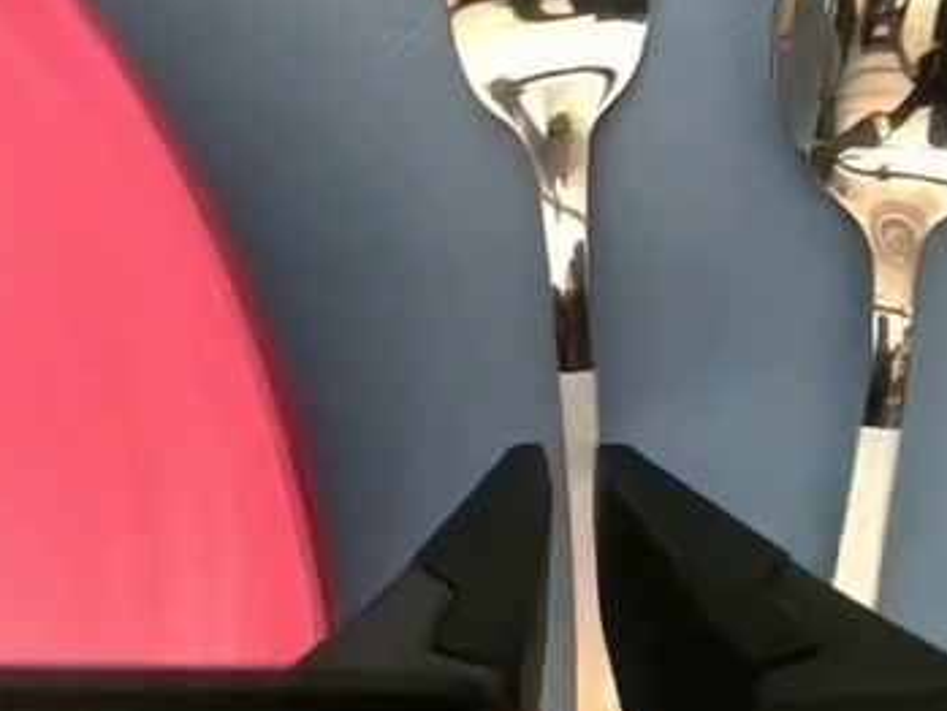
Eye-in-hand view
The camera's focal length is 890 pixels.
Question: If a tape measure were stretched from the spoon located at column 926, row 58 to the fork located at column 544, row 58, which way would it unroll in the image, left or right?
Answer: Left

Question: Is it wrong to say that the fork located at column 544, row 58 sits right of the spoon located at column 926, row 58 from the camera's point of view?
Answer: Yes

